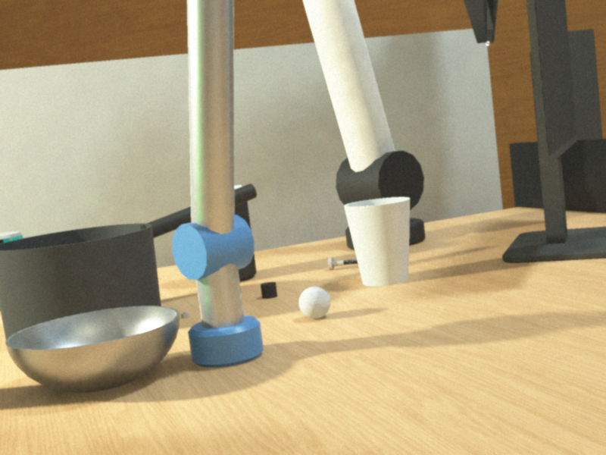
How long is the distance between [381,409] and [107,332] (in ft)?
1.173

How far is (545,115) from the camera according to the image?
97.3 centimetres

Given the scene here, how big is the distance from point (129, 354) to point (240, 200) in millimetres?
474

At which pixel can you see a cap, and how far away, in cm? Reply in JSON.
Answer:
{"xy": [269, 290], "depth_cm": 111.4}

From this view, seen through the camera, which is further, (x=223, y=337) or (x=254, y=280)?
(x=254, y=280)

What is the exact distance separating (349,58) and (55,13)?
140.88 inches

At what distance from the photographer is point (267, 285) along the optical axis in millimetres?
1113

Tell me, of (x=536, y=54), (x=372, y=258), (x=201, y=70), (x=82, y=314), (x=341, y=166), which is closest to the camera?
(x=201, y=70)

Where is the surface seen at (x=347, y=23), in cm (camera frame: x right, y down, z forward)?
(7.1, -32.7, 136.8)

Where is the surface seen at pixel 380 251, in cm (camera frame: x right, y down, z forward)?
(9.9, 3.1, 109.5)

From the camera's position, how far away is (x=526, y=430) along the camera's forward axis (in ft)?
1.839

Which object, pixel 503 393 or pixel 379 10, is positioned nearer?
pixel 503 393

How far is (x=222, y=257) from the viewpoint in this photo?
802 mm

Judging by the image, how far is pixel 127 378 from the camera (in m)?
0.769

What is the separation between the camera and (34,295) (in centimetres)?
98.6

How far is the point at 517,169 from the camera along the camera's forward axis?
1752 millimetres

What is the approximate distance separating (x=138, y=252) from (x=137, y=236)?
18 millimetres

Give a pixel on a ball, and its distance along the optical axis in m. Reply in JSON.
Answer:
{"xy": [314, 302], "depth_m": 0.947}

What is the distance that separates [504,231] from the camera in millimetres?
1451
